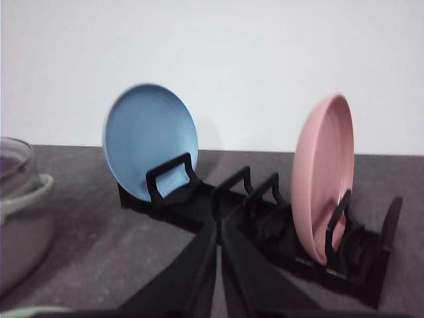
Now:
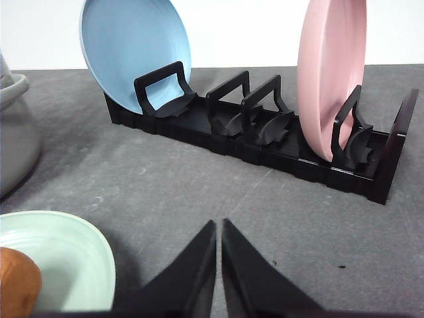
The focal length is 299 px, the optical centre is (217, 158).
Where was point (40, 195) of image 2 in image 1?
[49, 285]
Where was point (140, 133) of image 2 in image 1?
[146, 219]
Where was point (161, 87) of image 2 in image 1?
[169, 173]
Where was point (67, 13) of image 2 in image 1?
[89, 99]
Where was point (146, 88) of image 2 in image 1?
[156, 178]
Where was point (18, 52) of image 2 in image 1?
[39, 129]
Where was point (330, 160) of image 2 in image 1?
[324, 264]
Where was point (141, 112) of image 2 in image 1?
[150, 200]
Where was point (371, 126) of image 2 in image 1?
[362, 226]
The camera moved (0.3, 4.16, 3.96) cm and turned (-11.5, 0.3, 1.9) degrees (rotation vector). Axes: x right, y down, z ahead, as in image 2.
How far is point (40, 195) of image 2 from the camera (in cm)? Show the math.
Match in image 1: (49, 285)
Lens distortion: small
With the camera's turn undone = (49, 285) rotated by (11.5, -0.3, -1.9) degrees = (61, 224)
Disparity in y = 224 - 195 = 29 px
Pixels from centre = 224 - 158 = 66 px
Depth = (focal length * move down - pixels from centre * move ahead) / disparity = (299 * 4.16 - 66 * 3.96) / 29 = (1243.84 - 261.36) / 29 = 982.48 / 29 = 33.9 cm
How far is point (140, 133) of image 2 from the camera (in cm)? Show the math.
Match in image 1: (146, 219)
Lens distortion: small
With the camera's turn undone = (146, 219) rotated by (11.5, -0.3, -1.9) degrees = (147, 160)
Disparity in y = 160 - 133 = 27 px
Pixels from centre = 160 - 158 = 2 px
Depth = (focal length * move down - pixels from centre * move ahead) / disparity = (299 * 4.16 - 2 * 3.96) / 27 = (1243.84 - 7.92) / 27 = 1235.92 / 27 = 45.8 cm
